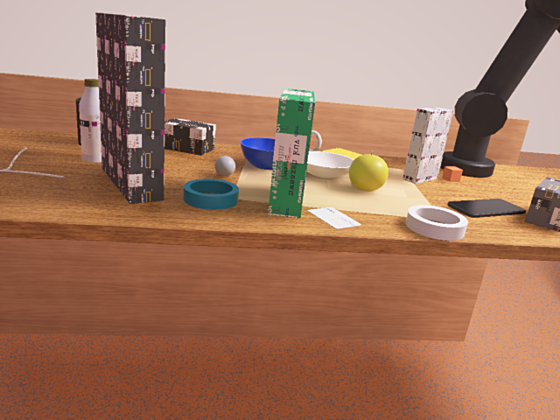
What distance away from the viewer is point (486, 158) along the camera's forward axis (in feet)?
4.02

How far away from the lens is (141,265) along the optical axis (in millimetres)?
1614

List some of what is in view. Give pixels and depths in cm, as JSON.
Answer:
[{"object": "box", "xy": [427, 144], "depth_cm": 102.9}, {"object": "cube", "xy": [451, 174], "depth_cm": 109.5}, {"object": "card", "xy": [334, 218], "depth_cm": 79.7}, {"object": "ball", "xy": [225, 165], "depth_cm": 93.6}]

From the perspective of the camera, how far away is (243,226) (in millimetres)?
728

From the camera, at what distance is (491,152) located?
5.240 feet

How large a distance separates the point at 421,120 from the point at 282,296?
36.75 inches

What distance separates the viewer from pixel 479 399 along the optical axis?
5.199ft

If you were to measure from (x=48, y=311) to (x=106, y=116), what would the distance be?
109.1cm

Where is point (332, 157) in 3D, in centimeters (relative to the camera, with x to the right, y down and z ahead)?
(12.7, -12.5, 109.8)

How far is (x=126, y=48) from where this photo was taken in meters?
0.68

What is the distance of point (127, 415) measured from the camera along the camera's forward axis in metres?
1.37

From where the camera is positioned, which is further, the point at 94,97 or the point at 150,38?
the point at 94,97

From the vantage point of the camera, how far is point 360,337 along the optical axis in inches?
72.16

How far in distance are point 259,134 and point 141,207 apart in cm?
78.6

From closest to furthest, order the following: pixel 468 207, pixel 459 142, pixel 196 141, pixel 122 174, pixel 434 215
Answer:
pixel 122 174 < pixel 434 215 < pixel 468 207 < pixel 196 141 < pixel 459 142

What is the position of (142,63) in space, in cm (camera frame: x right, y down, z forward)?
(-21.0, -22.4, 69.6)

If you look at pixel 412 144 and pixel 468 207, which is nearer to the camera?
pixel 468 207

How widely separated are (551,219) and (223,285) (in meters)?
1.12
